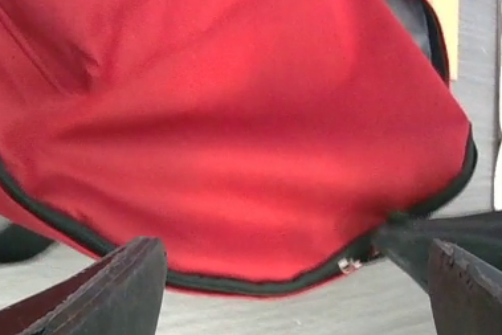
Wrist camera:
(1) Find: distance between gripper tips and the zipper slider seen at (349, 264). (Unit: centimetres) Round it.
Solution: 15 centimetres.
